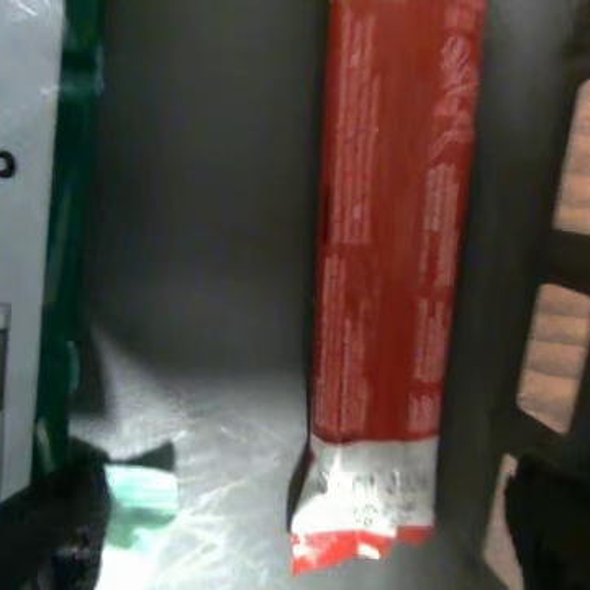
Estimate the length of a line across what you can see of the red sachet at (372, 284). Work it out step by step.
Real span ≈ 2.7 cm
Endpoints: (316, 280), (453, 291)
Span in the image = sqrt((453 - 316)^2 + (291 - 280)^2) = 137 px
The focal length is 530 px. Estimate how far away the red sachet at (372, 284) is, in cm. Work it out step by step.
Depth = focal length * real span / span in the image = 530 * 2.7 / 137 = 10.4 cm
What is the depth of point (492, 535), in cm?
11.9
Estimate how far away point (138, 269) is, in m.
0.10
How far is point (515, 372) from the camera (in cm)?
11.0
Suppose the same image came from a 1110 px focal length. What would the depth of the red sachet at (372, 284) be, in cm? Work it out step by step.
Depth = focal length * real span / span in the image = 1110 * 2.7 / 137 = 21.9 cm
